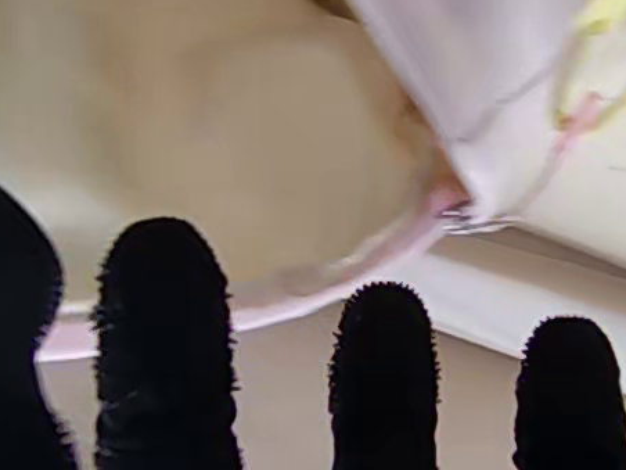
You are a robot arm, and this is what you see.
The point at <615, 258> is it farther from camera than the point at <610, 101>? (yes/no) yes
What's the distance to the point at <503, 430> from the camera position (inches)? The point at <503, 430> lies at roughly 17.3 in from the camera.
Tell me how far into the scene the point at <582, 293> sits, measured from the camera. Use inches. The distance from the camera to the point at <582, 293> is 17.6 in.
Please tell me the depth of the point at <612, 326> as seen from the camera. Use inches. The scene depth at the point at <612, 326> is 16.9 in.
